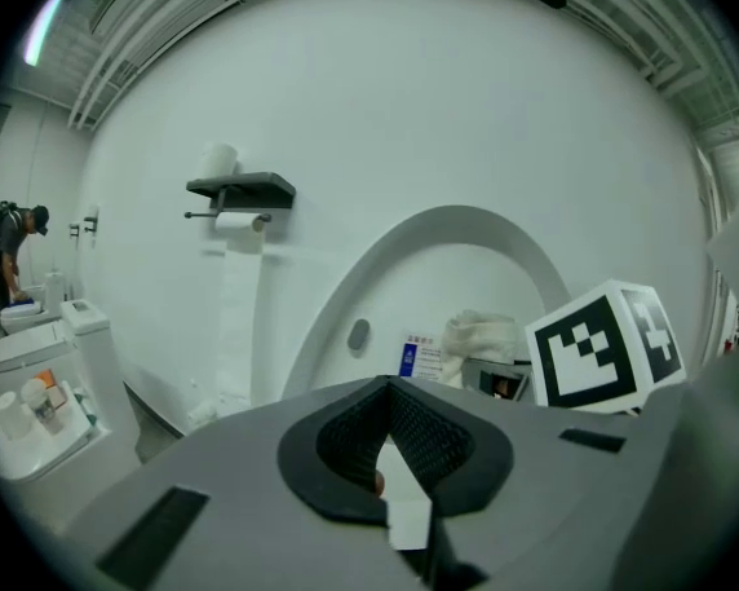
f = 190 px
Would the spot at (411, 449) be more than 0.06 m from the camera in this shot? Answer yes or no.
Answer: Yes
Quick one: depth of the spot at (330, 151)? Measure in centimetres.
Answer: 38.2 cm
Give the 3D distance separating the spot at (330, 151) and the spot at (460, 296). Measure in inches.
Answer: 16.5 in
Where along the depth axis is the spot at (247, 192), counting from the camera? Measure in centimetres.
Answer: 39.6 cm
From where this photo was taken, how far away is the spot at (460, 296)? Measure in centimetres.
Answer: 24.7 cm
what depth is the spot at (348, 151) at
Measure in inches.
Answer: 14.8 in
